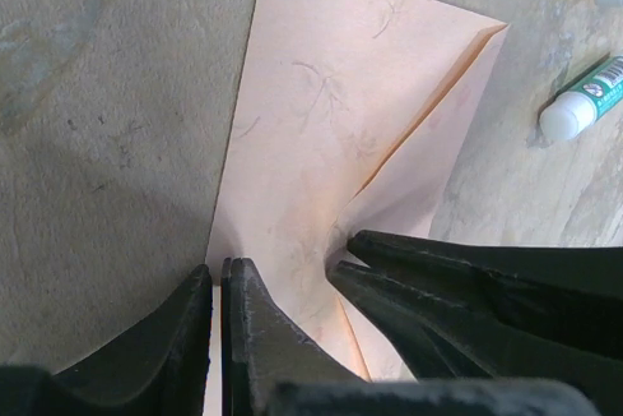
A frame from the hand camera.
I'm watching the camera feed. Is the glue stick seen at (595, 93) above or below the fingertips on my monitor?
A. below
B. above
B

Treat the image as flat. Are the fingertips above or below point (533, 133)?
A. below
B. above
A

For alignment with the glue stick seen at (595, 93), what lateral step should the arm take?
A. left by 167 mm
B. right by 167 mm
B

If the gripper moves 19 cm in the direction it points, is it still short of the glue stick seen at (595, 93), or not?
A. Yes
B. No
B

